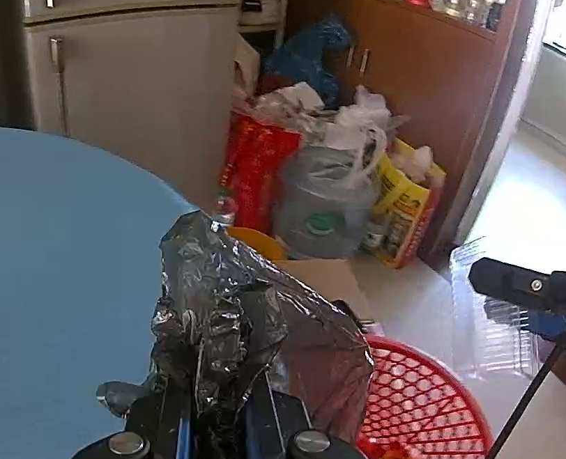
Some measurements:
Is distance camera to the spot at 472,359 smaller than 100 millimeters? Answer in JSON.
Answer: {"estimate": false}
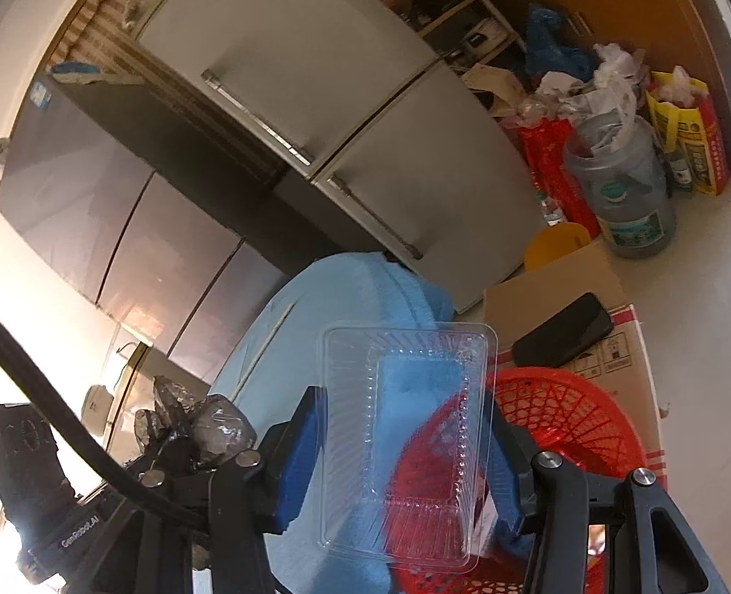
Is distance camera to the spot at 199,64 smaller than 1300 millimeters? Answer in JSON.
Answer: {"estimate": true}
